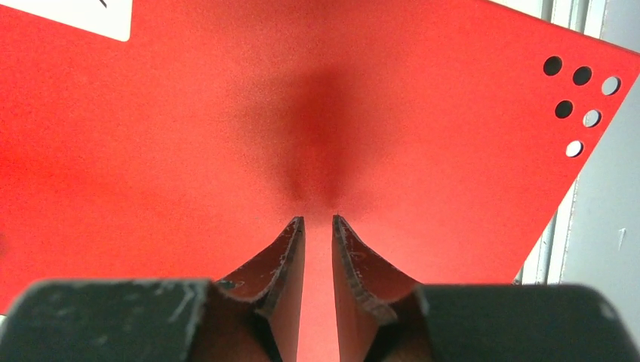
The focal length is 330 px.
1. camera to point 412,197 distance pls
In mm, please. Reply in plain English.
Approximately 166 mm.
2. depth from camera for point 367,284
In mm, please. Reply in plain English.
Point 367,284 sits about 71 mm away.
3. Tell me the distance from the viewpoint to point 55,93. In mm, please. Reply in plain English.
Looks like 147 mm.
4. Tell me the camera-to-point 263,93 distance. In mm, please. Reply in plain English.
145 mm from the camera.
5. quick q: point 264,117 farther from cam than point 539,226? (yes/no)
no
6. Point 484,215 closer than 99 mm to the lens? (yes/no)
no
